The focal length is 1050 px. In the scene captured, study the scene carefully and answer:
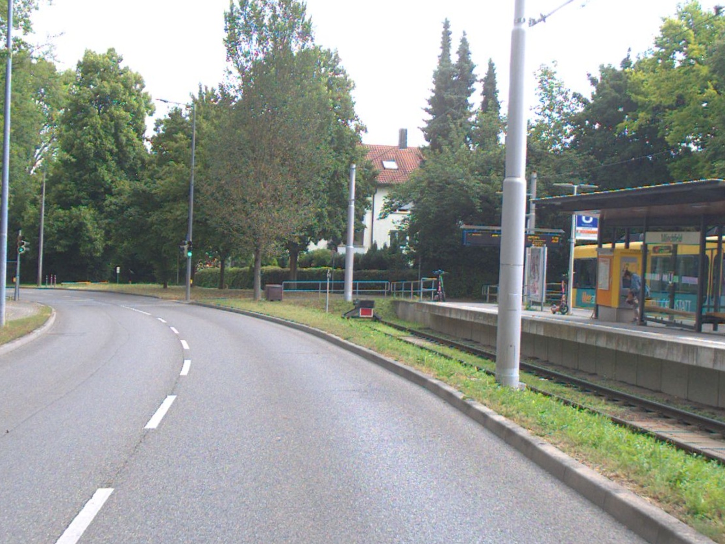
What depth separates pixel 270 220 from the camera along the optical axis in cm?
4876

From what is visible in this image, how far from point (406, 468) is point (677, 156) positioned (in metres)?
54.0

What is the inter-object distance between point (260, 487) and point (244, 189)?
50591 mm

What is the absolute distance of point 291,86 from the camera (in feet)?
156

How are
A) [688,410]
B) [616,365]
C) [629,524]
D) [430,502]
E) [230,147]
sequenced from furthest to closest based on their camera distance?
[230,147]
[616,365]
[688,410]
[430,502]
[629,524]

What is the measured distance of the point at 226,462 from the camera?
8.81 m

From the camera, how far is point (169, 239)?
6453 cm

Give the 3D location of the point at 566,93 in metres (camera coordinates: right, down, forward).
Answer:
(12.39, -10.42, 64.79)

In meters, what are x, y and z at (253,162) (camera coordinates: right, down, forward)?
(-5.04, -4.81, 48.25)

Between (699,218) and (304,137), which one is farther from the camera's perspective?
(304,137)

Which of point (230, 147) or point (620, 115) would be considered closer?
point (230, 147)

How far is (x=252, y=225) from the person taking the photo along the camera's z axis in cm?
5101

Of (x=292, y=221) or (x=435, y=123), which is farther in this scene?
(x=435, y=123)

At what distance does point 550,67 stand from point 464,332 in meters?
30.4

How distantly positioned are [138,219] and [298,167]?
17.9m

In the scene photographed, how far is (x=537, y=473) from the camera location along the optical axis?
28.0 feet

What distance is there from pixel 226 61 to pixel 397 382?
112 feet

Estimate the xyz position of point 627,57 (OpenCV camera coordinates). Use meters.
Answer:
(15.69, -12.10, 63.04)

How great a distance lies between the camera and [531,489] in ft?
25.8

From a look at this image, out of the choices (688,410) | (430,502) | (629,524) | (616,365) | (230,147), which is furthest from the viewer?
(230,147)

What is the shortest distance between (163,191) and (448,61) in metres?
19.6

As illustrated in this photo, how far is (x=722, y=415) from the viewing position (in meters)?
17.2

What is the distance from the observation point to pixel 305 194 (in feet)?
165
